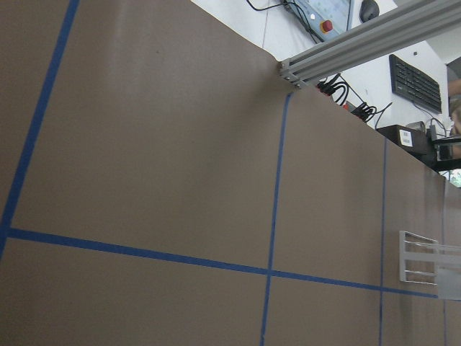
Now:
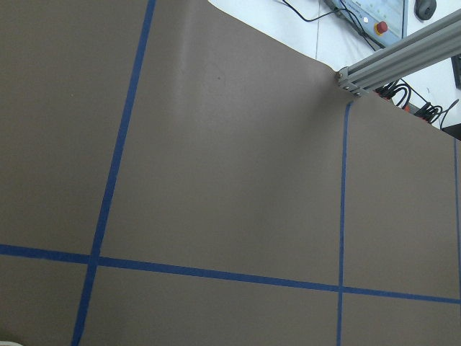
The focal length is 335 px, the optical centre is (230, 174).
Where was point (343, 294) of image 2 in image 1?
[272, 277]
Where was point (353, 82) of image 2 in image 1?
[294, 73]
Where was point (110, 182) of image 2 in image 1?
[26, 148]
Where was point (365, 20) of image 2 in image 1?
[312, 17]
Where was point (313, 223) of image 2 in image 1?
[247, 206]
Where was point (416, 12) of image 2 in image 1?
[361, 16]
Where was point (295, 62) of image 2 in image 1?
[239, 46]
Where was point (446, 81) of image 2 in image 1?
[383, 83]
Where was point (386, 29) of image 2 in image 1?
[331, 29]
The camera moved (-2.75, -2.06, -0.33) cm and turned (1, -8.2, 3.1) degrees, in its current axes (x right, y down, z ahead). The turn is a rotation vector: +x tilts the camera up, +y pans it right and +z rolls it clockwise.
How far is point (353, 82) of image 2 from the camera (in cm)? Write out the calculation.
Match in image 1: (294, 73)
Lens distortion: small
Without the rotation = (294, 73) rotated by (-1, 8.2, -3.1) degrees = (339, 71)
Disparity in x = 339 - 353 = -14 px
Pixels from centre = 339 - 230 = 109 px
Depth = (focal length * move right - pixels from centre * move ahead) / disparity = (335 * (-2.75) - 109 * (-0.33)) / (-14) = (-921.25 - (-35.97)) / (-14) = -885.28 / (-14) = 63.2 cm
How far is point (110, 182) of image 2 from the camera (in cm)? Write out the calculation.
Match in image 1: (26, 148)
Lens distortion: small
Without the rotation = (26, 148) rotated by (-1, 8.2, -3.1) degrees = (86, 165)
Disparity in x = 86 - 110 = -24 px
Pixels from centre = 86 - 230 = -144 px
Depth = (focal length * move right - pixels from centre * move ahead) / disparity = (335 * (-2.75) - (-144) * (-0.33)) / (-24) = (-921.25 - 47.52) / (-24) = -968.77 / (-24) = 40.4 cm
